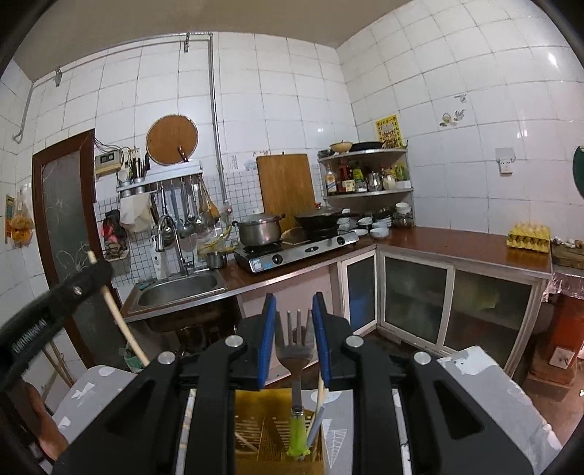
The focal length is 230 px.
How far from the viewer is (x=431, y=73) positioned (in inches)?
42.81

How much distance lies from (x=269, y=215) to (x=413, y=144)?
1.270 metres

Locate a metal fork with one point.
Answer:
(296,351)

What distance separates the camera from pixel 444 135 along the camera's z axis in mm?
1218

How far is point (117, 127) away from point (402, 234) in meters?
2.162

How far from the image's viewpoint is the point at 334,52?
177.0 cm

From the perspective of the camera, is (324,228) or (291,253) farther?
(324,228)

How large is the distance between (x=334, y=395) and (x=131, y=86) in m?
1.992

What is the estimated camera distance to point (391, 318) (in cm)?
139.2

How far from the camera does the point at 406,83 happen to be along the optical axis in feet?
4.313

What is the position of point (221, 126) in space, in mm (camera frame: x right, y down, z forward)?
(-511, -801, 1393)

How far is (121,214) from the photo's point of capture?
3.330 ft

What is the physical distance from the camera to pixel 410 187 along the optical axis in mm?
1587

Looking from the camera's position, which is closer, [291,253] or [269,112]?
[291,253]

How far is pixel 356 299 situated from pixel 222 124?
1508 millimetres

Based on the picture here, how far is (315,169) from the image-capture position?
5.847 ft

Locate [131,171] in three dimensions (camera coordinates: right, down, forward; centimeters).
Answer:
(-101.6, -43.2, 110.3)
